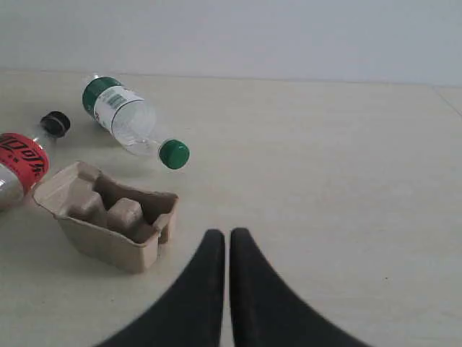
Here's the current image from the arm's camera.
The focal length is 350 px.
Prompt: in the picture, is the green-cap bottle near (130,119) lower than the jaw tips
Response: no

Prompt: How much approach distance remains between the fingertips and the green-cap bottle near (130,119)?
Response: 341 millimetres

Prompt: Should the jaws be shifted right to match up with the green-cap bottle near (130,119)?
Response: no

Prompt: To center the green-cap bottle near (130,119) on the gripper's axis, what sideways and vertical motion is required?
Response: 122 millimetres left / 39 millimetres down

